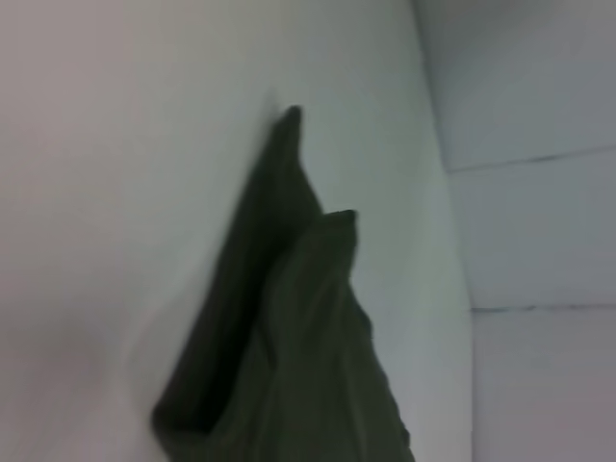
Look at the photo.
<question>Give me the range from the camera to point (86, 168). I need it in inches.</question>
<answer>7.3 in</answer>
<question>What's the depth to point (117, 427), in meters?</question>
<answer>0.186 m</answer>
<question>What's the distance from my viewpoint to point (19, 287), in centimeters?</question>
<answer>15.6 cm</answer>
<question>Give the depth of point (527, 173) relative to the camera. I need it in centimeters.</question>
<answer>103.5 cm</answer>
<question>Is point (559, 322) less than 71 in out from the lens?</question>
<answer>yes</answer>
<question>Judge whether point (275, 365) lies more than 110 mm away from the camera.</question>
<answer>yes</answer>
